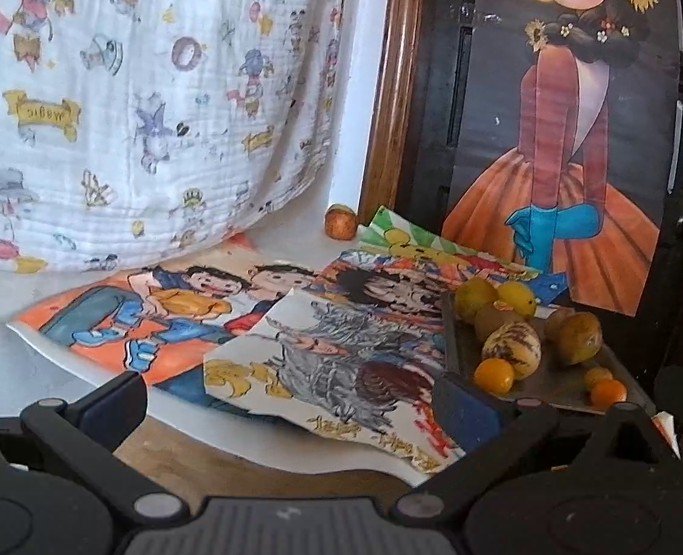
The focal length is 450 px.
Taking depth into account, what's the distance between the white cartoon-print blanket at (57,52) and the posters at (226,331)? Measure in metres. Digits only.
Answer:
0.267
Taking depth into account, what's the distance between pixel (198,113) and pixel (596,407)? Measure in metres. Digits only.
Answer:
0.463
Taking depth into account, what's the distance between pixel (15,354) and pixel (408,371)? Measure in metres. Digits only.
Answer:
0.320
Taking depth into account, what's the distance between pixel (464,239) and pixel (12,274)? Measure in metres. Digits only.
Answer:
1.023
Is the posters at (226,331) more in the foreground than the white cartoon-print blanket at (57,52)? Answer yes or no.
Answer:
No.
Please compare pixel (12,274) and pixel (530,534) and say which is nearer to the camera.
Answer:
pixel (530,534)
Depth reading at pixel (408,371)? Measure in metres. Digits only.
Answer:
0.344
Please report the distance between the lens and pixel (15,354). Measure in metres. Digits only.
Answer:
0.291
